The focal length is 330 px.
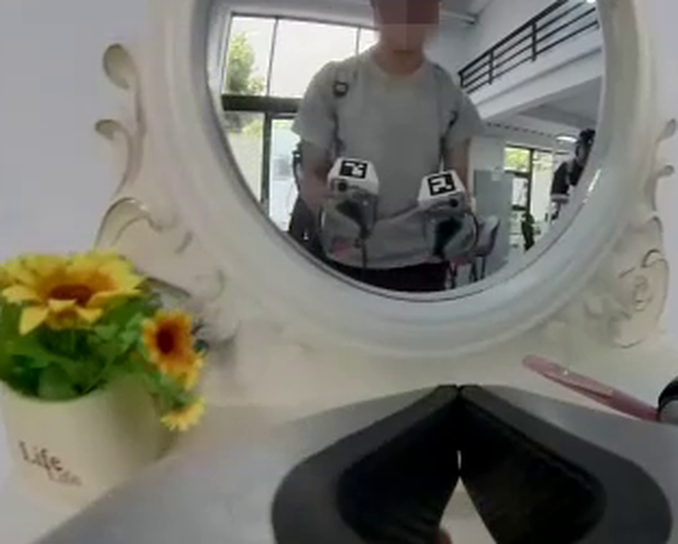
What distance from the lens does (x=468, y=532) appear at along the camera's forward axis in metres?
0.25

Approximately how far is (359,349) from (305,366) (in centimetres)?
5.6

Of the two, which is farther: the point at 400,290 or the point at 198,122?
the point at 400,290

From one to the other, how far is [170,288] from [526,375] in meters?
0.36

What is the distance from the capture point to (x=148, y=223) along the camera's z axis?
0.909ft

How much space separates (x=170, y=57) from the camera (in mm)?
237

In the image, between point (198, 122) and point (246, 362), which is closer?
point (198, 122)

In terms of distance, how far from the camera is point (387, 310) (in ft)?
0.99

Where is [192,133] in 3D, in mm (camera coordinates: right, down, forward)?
(-120, -103, 252)

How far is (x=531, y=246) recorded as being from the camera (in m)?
0.30

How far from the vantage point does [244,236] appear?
272 millimetres

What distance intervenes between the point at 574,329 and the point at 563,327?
0.02 meters

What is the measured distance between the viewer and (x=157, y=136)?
25.4cm

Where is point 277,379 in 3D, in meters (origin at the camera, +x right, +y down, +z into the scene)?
(-0.060, 0.100, 0.319)

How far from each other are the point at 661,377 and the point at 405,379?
306 mm

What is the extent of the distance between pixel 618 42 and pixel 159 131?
49.0 centimetres

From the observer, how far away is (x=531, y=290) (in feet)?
0.93

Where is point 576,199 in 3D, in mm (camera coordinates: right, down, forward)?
(258, -78, 290)

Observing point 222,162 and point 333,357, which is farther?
point 333,357

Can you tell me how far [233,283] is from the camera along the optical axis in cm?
29.3

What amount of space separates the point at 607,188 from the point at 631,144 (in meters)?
0.06
